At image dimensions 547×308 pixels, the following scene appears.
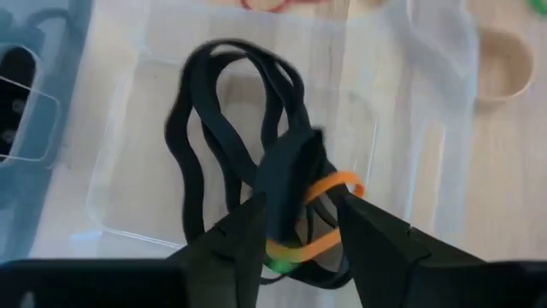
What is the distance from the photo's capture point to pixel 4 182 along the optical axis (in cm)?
15.9

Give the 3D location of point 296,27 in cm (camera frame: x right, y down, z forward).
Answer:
(1.4, -8.5, 18.5)

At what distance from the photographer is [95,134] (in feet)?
0.599

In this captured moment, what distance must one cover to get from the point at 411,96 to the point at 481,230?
0.088m

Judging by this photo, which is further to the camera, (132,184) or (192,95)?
(132,184)

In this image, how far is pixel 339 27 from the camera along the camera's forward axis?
0.599 ft

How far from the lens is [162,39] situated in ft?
0.624

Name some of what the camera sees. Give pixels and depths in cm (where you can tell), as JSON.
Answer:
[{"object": "bin", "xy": [120, 171], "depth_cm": 17.8}, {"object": "wide black band", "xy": [214, 146]}, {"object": "orange band", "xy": [329, 185]}]

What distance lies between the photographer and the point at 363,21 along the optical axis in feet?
0.597

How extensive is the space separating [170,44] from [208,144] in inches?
3.27

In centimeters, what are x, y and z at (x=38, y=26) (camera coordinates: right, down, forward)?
(-15.5, -8.5, 18.0)

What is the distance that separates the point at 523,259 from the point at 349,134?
0.388 ft

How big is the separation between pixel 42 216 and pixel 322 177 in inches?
7.10

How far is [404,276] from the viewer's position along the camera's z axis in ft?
0.202

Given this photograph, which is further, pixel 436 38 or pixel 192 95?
pixel 436 38

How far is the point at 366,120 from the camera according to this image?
172mm

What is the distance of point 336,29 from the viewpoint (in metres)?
0.183
